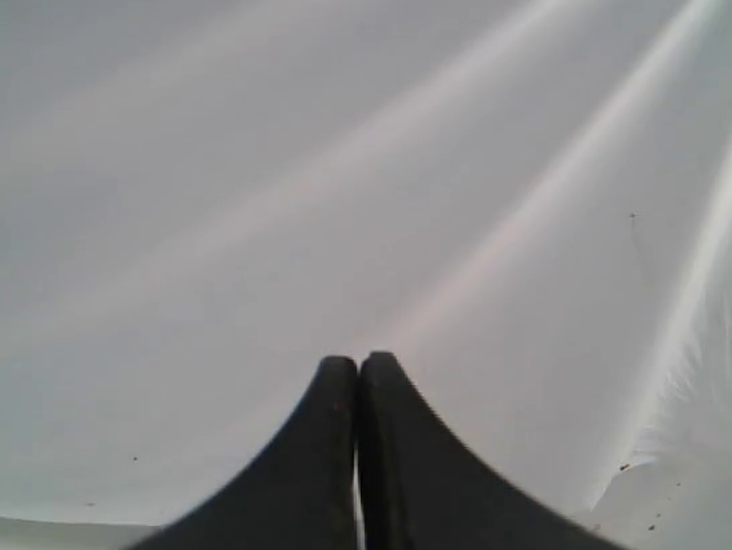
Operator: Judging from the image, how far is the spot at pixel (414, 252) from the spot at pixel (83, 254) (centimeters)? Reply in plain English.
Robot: My estimate is 31.6 cm.
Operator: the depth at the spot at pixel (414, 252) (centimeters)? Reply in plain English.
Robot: 63.8 cm from the camera.
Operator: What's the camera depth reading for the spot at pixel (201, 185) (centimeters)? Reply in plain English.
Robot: Roughly 62.2 cm.
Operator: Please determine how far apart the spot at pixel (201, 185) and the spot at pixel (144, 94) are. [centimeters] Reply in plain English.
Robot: Straight line: 9.9 cm.
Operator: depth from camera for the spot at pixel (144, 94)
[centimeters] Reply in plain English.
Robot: It's about 61.1 cm away.
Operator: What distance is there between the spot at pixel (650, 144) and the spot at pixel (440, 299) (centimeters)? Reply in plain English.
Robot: I'd say 25.4 cm.
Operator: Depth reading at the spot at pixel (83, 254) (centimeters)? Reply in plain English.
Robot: Approximately 62.6 cm.
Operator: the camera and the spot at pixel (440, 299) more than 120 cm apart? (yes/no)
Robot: no
